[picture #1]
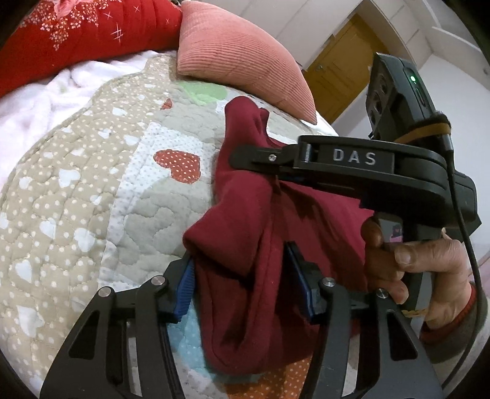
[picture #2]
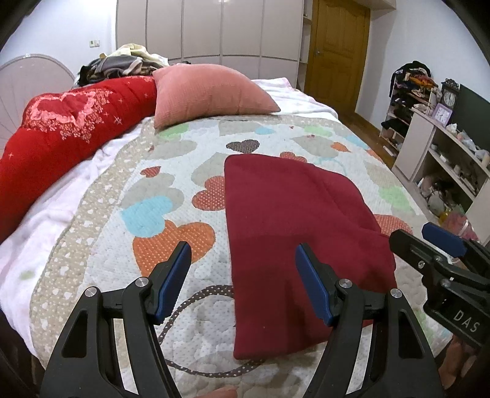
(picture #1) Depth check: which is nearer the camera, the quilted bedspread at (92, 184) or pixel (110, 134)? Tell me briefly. Closer: the quilted bedspread at (92, 184)
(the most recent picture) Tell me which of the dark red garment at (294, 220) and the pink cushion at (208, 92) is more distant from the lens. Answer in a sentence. That's the pink cushion.
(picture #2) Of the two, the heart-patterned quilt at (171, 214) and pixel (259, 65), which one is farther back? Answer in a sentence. Pixel (259, 65) is deeper.
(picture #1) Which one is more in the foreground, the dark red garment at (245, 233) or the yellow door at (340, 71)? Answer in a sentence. The nearer one is the dark red garment.
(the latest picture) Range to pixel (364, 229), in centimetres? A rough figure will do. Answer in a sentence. The depth is 18 cm.
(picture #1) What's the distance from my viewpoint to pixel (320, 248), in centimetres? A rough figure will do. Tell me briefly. Maybe 15 cm.
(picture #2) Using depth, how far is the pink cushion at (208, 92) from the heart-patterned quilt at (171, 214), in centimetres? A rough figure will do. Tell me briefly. Estimated: 40 cm.
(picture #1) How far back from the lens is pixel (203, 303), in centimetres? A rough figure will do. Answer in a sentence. The camera is 9 cm from pixel (203, 303).
